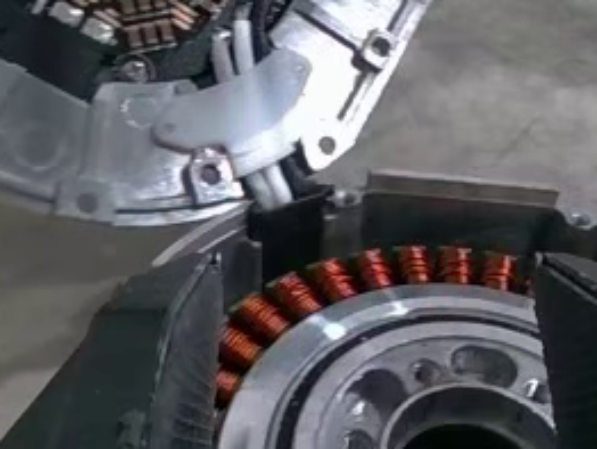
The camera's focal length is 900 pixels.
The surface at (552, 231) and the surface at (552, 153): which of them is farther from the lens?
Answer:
surface at (552, 153)
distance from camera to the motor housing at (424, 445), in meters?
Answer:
0.112
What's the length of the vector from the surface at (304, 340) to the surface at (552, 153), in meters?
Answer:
0.118
